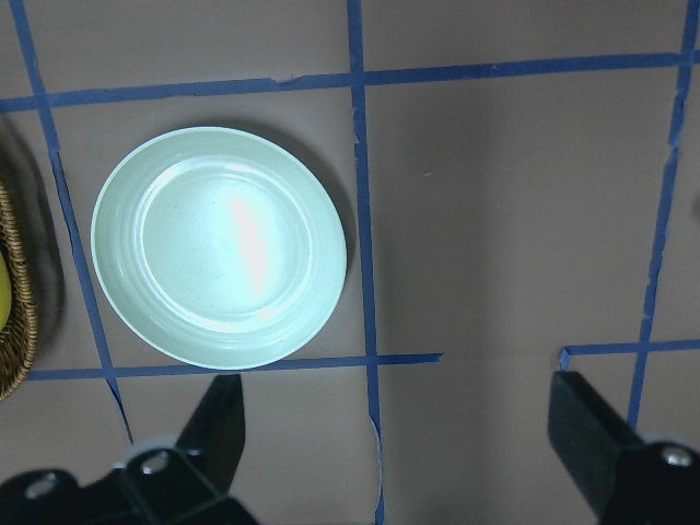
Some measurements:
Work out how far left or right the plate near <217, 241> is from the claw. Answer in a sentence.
I'd say 131 millimetres to the left.
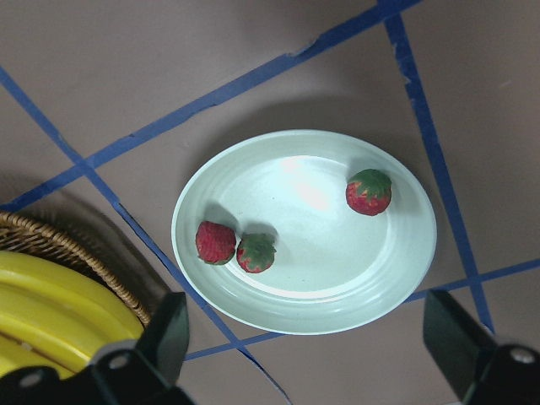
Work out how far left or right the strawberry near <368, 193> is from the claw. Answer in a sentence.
I'd say 46 millimetres to the right.
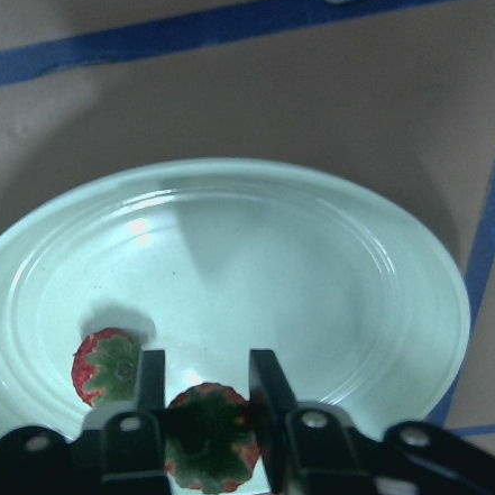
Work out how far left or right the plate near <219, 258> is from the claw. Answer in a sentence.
I'd say 5 millimetres to the right.
